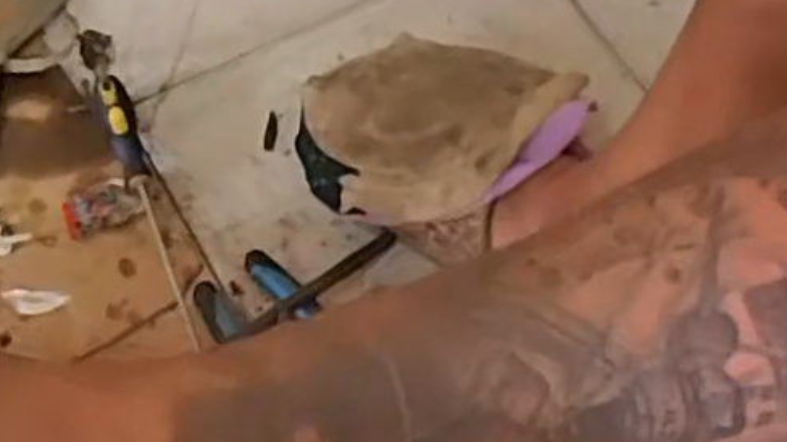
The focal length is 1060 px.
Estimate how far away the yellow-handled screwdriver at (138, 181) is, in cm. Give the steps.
Edges: (112, 73), (192, 343)
Real size across the line of sight ≈ 16.4 cm
Size in the image = √((192 - 112)² + (343 - 73)²) = 282 px
Distance = focal length · real size / size in the image = 1060 · 16.4 / 282 = 61.6 cm
